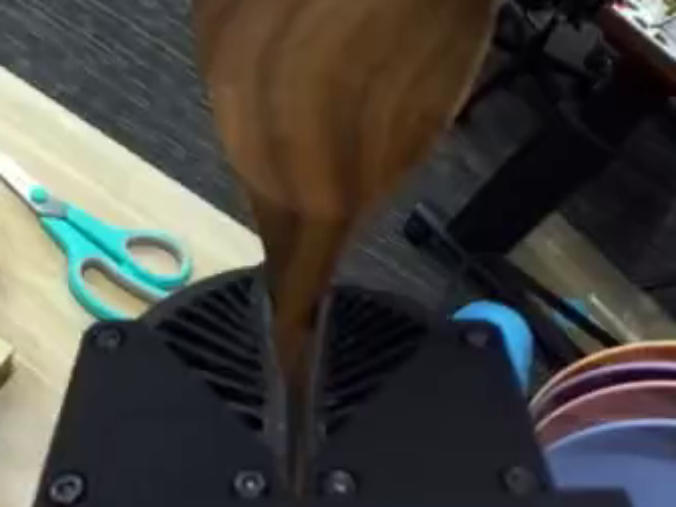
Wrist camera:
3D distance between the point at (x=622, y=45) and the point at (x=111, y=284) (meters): 1.11
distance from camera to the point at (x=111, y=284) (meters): 0.46
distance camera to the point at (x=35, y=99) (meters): 0.51
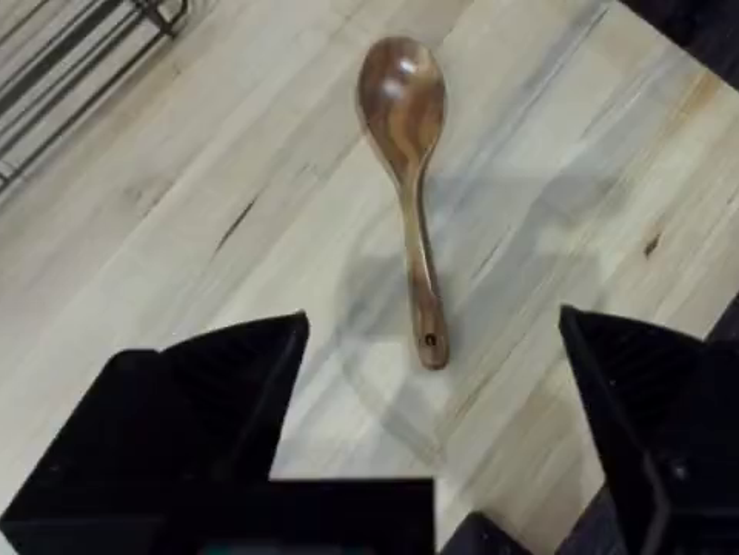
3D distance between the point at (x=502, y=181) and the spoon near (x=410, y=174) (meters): 0.08
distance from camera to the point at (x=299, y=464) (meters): 0.43
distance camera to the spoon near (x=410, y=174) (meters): 0.43
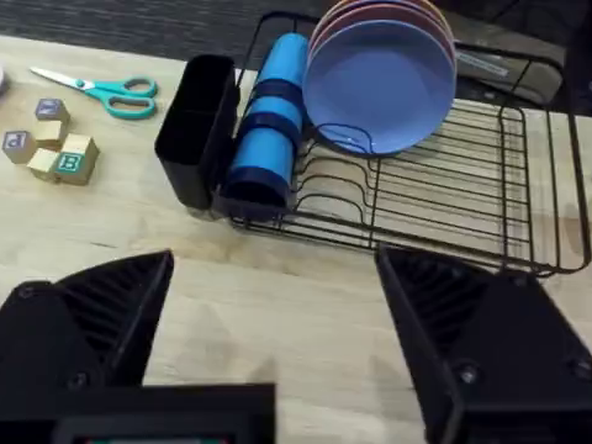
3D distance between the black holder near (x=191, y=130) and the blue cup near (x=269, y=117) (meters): 0.09
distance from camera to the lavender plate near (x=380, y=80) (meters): 0.54
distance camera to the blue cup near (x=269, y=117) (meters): 0.52
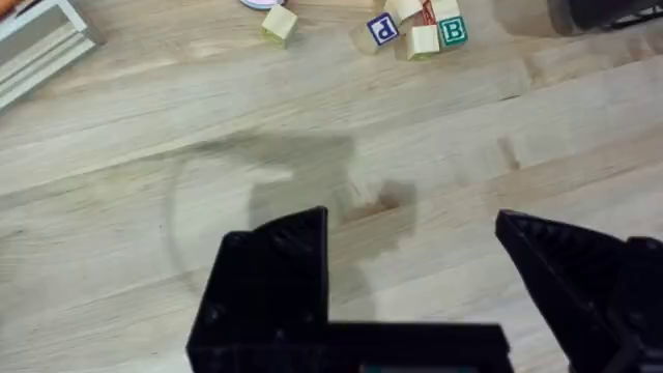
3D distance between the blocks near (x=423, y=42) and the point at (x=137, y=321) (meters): 0.45
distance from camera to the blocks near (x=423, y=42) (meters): 0.43
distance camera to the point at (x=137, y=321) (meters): 0.42
